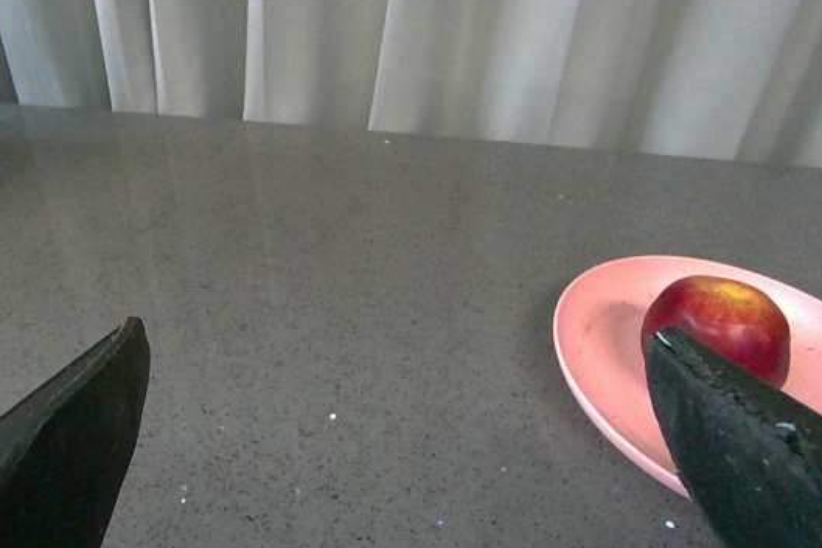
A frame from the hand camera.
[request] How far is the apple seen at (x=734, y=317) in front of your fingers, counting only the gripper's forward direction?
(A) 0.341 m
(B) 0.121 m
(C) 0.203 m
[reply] C
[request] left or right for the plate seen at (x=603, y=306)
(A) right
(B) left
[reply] A
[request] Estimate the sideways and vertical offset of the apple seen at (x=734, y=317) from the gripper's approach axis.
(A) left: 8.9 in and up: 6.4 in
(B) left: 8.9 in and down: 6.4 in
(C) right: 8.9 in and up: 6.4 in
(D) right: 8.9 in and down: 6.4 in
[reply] D
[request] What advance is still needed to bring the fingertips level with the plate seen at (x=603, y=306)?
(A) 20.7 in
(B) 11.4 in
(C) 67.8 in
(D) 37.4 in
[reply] B
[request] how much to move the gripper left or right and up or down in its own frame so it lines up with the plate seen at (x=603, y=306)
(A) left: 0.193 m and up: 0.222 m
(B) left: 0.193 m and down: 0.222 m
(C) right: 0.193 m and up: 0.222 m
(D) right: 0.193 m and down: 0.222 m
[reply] D
